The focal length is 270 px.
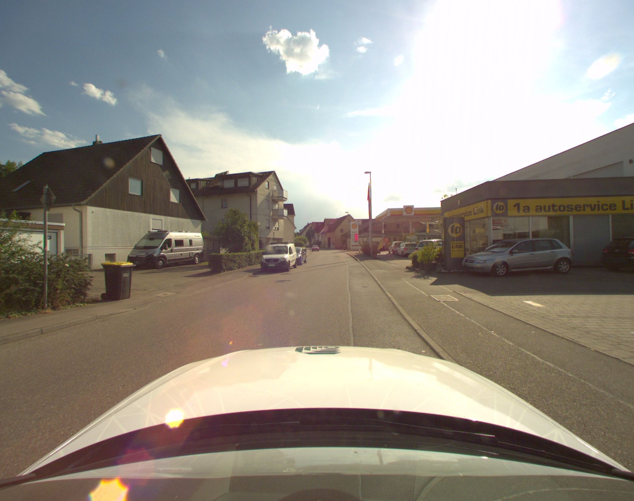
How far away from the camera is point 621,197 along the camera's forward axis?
12778 mm

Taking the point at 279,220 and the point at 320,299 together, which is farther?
the point at 279,220

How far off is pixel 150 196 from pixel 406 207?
25634mm

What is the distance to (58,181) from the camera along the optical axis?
1881 centimetres

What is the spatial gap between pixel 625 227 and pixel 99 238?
38.4 metres

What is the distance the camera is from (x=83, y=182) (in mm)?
17888

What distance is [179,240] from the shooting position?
767 inches

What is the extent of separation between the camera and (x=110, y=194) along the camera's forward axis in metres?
17.7

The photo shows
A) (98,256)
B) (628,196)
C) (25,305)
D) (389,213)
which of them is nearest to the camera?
(25,305)

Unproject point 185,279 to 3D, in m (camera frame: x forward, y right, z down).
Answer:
(12.51, -6.10, 1.33)

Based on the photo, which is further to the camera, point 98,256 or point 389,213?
point 389,213

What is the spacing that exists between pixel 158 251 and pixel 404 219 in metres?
28.9

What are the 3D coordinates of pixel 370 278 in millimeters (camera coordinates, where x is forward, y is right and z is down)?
(12414, 2392, 1256)

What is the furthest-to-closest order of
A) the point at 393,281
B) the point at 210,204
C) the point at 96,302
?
the point at 210,204, the point at 393,281, the point at 96,302

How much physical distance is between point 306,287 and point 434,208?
26240 millimetres

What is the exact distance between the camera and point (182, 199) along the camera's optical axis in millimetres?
23837

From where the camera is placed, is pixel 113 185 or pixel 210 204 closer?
pixel 113 185

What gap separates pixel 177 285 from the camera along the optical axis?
10758 mm

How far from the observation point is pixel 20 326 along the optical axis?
4.95 meters

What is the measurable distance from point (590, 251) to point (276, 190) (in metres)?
33.6

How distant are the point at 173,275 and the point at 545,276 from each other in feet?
55.7

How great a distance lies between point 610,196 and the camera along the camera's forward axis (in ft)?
42.0

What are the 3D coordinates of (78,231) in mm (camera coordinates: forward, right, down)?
(16420, -14644, -1161)
